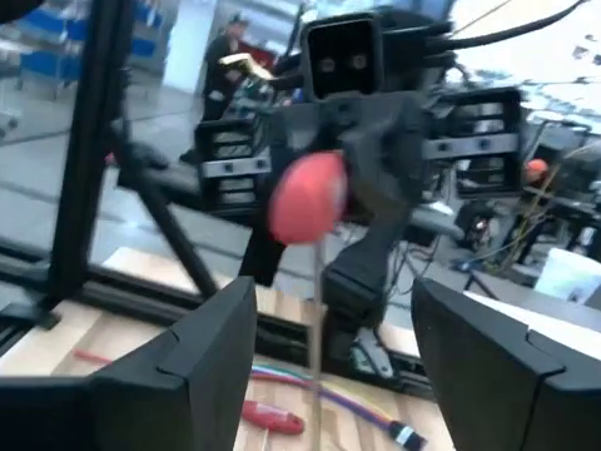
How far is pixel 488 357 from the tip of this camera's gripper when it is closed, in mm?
46

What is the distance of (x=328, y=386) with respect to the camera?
51.7 centimetres

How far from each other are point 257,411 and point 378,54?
1.221 feet

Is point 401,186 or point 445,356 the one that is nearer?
point 445,356

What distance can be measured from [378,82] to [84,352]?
1.342 feet

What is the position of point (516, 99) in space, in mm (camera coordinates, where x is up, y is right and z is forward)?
(65, 112, 210)

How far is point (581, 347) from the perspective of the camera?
0.965m

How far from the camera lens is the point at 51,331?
44.7 centimetres

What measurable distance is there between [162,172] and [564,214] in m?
3.702

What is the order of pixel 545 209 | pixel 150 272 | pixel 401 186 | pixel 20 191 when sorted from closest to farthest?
pixel 401 186
pixel 150 272
pixel 20 191
pixel 545 209

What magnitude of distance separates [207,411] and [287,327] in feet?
1.727

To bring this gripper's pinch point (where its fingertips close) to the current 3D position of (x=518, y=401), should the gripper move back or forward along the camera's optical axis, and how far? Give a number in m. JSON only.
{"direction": "back", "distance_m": 0.047}

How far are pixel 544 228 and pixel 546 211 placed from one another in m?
0.170

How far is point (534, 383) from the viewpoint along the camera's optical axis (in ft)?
0.193

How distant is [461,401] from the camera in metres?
0.080

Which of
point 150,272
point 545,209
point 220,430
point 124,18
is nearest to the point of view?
point 220,430

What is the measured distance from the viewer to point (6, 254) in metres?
0.517

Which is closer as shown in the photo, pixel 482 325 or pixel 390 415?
pixel 482 325

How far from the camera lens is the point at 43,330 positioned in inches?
17.51

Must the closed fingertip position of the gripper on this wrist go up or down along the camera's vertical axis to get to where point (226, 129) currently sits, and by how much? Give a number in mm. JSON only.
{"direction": "up", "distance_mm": 77}

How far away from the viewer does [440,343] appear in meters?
0.088

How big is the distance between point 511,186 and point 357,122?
87mm

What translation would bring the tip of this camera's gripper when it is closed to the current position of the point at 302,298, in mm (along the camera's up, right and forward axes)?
(-106, -6, 586)

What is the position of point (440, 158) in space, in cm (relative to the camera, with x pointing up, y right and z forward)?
(3.6, 7.5, 22.0)

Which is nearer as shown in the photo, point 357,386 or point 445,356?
point 445,356

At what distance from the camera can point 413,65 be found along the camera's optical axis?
0.867 ft

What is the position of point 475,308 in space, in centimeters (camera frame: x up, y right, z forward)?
(-1.7, 3.6, 8.4)
